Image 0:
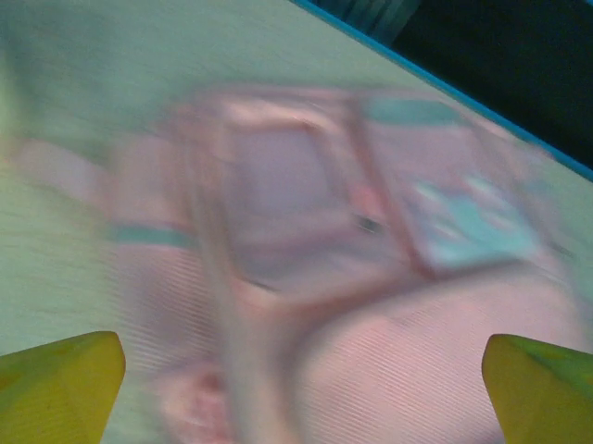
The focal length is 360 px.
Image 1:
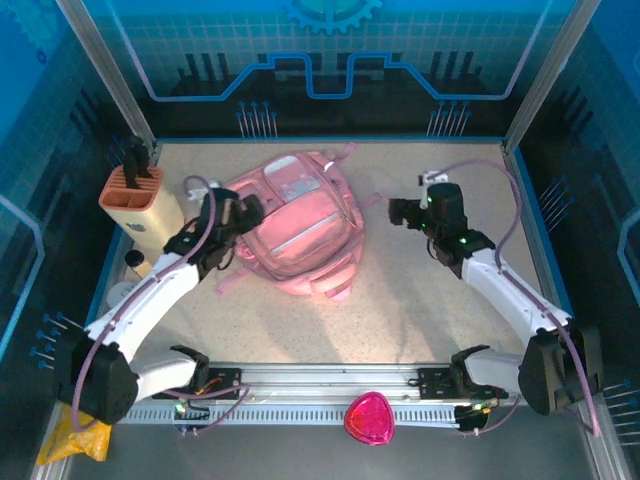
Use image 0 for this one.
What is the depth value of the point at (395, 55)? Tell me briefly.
18.5 inches from the camera.
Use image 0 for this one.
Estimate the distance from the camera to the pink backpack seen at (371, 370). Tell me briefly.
I'd say 8.2 inches.
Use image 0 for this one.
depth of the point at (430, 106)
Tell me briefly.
Around 13.5 inches.
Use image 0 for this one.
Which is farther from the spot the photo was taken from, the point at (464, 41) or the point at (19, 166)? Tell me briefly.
The point at (464, 41), by depth.
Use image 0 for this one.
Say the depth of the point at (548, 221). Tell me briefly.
That's 17.3 inches.
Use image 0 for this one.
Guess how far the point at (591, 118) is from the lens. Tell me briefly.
It's 18.7 inches away.
